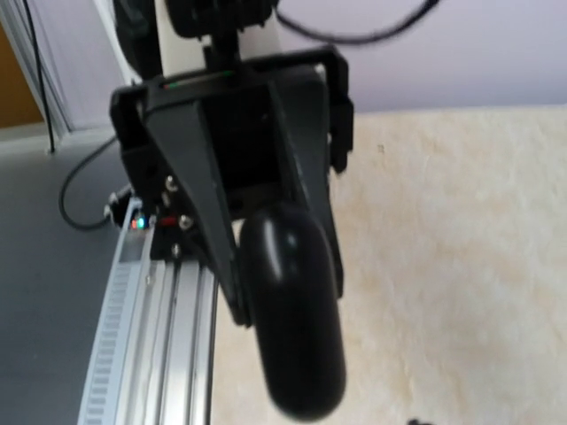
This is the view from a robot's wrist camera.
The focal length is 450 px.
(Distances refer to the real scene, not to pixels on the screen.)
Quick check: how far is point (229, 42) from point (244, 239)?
roughly 0.091 m

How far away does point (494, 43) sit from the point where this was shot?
roughly 0.671 m

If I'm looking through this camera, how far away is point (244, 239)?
roughly 0.114 m

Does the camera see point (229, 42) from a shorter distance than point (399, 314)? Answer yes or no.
yes

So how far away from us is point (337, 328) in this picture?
roughly 0.114 m

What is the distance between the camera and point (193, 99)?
roughly 0.161 m

